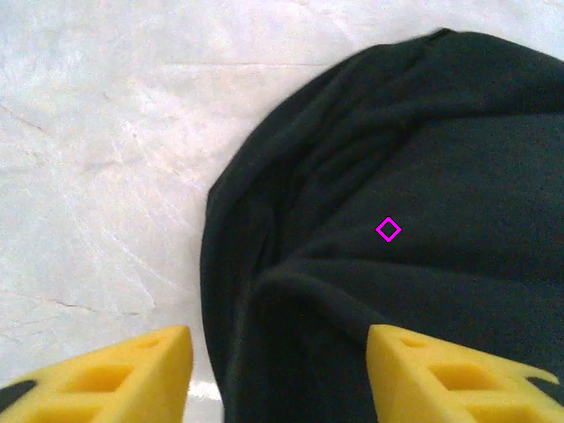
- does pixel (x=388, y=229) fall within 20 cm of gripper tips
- Yes
